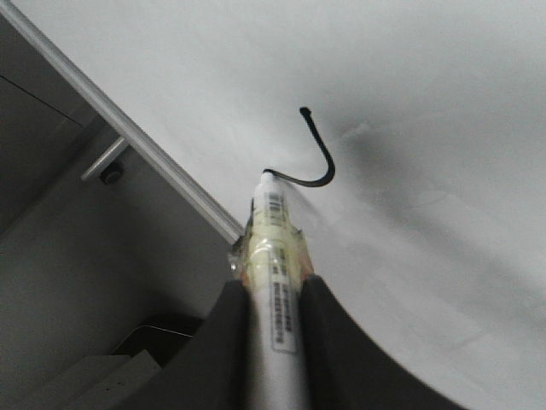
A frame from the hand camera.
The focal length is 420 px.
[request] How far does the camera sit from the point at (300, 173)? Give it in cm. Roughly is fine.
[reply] 17 cm
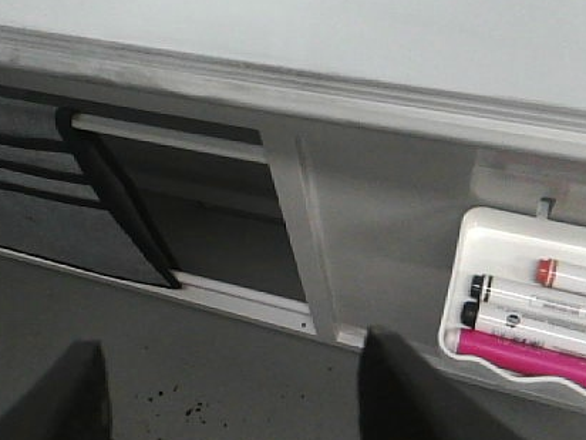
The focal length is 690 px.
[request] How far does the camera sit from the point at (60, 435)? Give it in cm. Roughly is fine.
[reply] 9 cm
